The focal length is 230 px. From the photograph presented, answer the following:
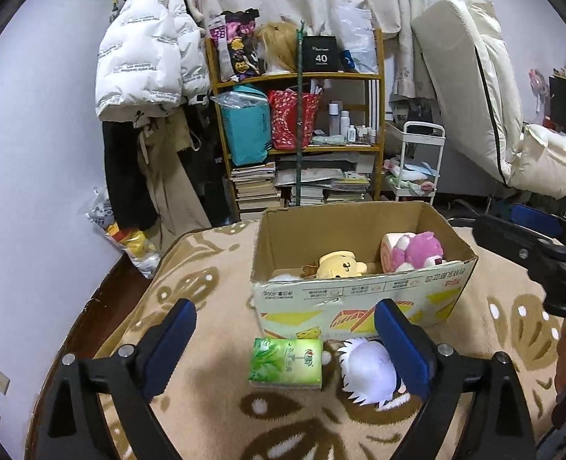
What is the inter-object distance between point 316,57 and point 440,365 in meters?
0.996

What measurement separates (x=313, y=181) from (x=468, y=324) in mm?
891

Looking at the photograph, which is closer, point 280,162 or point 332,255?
point 332,255

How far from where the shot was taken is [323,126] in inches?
40.33

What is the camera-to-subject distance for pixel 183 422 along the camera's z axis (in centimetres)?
17.7

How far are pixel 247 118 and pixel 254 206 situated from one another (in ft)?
1.372

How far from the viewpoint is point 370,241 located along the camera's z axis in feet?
1.114

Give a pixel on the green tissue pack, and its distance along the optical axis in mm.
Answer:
[286, 364], 208 mm

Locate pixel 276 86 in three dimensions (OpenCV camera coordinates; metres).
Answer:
(-0.030, -0.592, 0.838)

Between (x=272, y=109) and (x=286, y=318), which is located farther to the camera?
(x=272, y=109)

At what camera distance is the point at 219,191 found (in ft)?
3.538

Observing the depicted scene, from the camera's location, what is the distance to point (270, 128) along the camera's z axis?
90.1cm

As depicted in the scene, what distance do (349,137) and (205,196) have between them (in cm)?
72.6

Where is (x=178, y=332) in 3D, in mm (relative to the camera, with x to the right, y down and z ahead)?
(-45, 44, 87)

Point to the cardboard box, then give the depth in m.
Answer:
[364,303], 0.210 m

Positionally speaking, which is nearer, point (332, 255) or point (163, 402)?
point (163, 402)

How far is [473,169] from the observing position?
43.56 inches

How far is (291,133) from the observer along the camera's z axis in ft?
2.939

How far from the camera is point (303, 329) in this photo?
0.763 ft
